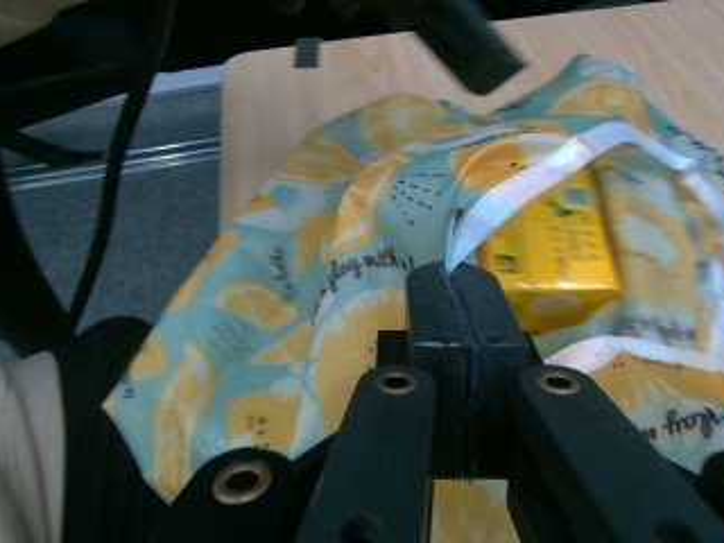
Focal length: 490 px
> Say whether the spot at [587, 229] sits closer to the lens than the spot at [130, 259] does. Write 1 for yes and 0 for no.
1
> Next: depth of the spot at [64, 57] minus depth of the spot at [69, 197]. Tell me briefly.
Approximately -91.2 centimeters.
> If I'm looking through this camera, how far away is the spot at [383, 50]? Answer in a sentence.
The depth is 43.3 centimeters.
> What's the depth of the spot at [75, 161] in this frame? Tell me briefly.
Close to 127.8 centimeters.
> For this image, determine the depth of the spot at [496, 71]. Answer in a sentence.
It's 17.5 centimeters away.
